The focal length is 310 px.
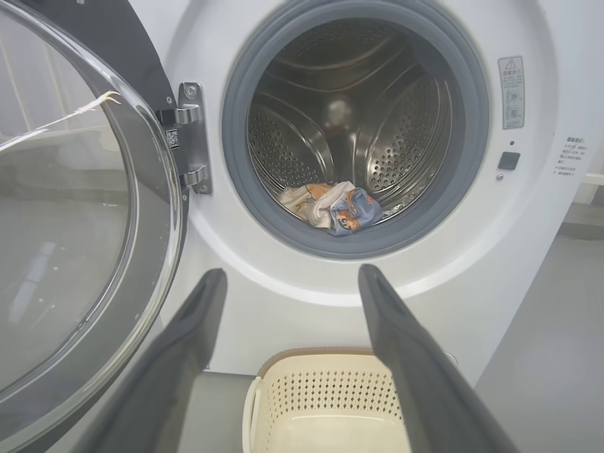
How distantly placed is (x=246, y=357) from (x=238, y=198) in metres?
0.32

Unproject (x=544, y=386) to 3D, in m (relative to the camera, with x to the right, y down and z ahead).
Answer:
(0.560, 0.369, 0.674)

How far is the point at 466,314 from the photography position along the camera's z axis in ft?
1.62

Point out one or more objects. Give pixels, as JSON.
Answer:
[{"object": "glass bowl", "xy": [24, 251]}, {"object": "steel drum", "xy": [338, 126]}]

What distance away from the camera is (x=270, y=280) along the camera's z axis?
0.51 metres

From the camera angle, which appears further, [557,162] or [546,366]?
[546,366]

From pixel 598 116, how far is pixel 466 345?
15.11 inches

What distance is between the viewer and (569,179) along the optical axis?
376 mm

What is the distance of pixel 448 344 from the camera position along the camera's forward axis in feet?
1.72

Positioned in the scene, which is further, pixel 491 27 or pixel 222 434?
pixel 222 434

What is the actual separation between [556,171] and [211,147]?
0.45 metres

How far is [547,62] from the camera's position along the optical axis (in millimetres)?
338

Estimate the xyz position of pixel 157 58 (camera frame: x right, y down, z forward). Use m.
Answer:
(-0.141, -0.165, 0.304)

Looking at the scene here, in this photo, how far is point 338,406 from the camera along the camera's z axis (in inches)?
22.33

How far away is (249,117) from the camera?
41.7 cm

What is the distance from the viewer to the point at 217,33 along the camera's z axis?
14.58 inches

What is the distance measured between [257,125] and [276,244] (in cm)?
18.3

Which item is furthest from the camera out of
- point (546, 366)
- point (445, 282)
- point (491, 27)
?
point (546, 366)
